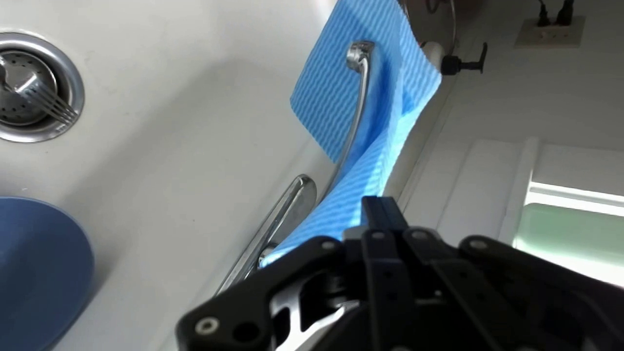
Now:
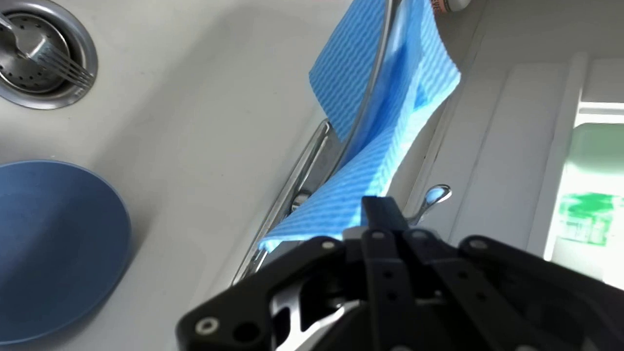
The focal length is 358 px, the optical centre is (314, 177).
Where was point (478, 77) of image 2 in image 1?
[444, 147]
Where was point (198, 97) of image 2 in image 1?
[179, 140]
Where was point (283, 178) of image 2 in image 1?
[254, 229]
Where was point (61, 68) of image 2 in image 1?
[45, 104]
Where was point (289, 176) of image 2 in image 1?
[259, 229]
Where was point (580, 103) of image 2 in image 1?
[530, 183]
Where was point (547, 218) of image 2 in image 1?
hidden
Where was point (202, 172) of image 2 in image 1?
[173, 216]
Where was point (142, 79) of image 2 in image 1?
[125, 119]
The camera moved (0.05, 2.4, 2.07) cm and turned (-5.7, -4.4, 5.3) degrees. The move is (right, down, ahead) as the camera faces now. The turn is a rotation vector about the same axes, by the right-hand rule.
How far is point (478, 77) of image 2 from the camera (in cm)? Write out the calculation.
Match in image 1: (444, 147)
Lens distortion: small
With the camera's turn undone = (444, 147) rotated by (5.7, 4.4, -5.3) degrees = (473, 95)
Disparity in y = 95 - 77 = 18 px
Pixels from centre = 95 - 177 = -82 px
Depth = (focal length * move down - pixels from centre * move ahead) / disparity = (358 * 2.4 - (-82) * 2.07) / 18 = (859.2 - (-169.74)) / 18 = 1028.94 / 18 = 57.2 cm
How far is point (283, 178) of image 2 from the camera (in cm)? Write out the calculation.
Match in image 1: (254, 229)
Lens distortion: small
With the camera's turn undone = (254, 229) rotated by (5.7, 4.4, -5.3) degrees = (286, 197)
Disparity in y = 197 - 178 = 19 px
Pixels from centre = 197 - 177 = 20 px
Depth = (focal length * move down - pixels from centre * move ahead) / disparity = (358 * 2.4 - 20 * 2.07) / 19 = (859.2 - 41.4) / 19 = 817.8 / 19 = 43.0 cm
